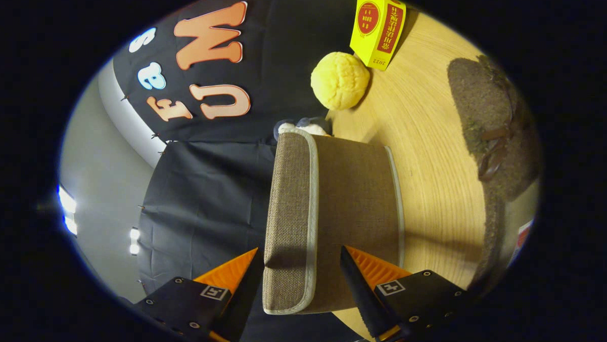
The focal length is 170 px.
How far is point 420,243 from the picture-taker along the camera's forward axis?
145 mm

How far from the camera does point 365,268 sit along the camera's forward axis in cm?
9.4

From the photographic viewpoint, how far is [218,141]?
110.0 centimetres

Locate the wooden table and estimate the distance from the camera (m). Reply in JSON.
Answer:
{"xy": [427, 143], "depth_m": 0.161}

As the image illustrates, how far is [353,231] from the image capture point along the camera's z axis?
0.557 ft

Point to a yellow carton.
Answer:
[377,28]

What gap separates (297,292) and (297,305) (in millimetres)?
17

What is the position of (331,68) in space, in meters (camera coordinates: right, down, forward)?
(0.059, -0.246, 0.280)

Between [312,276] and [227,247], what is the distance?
2.787 feet

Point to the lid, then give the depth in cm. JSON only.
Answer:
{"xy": [288, 220], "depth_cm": 14.1}

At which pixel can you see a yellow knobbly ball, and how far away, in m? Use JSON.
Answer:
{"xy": [339, 80], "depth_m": 0.290}

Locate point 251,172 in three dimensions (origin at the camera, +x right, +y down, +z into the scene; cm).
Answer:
(-32.9, 1.0, 101.4)

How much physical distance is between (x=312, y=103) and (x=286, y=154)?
25.53 inches

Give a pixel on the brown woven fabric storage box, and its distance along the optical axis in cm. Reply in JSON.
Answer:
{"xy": [326, 215], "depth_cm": 17.3}

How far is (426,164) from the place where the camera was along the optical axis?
16.3 cm

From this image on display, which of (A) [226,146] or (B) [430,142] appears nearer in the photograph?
(B) [430,142]

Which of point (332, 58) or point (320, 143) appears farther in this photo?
point (332, 58)

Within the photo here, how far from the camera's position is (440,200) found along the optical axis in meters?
0.131

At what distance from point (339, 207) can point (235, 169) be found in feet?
3.193

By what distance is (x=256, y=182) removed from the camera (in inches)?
38.67

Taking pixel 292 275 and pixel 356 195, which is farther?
pixel 356 195

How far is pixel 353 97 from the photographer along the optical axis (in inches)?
12.54
